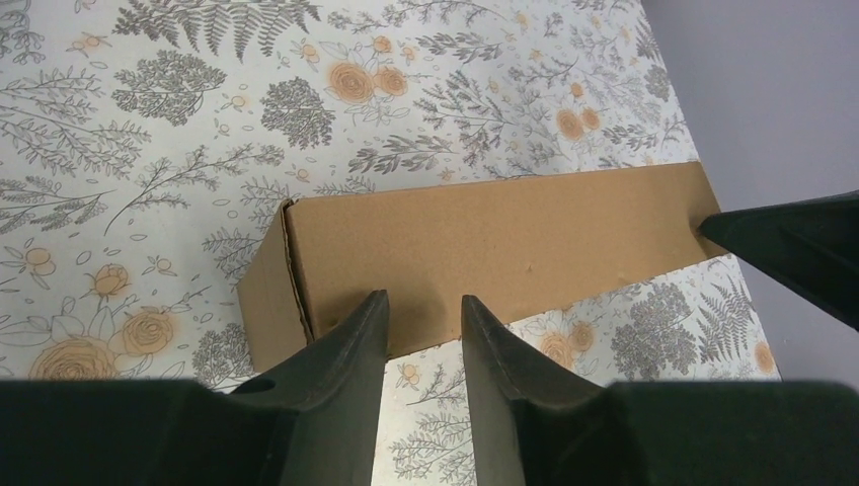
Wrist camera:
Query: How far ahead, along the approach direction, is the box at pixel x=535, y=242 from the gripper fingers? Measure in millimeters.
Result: about 43 mm
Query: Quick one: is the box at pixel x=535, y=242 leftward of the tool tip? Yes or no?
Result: no
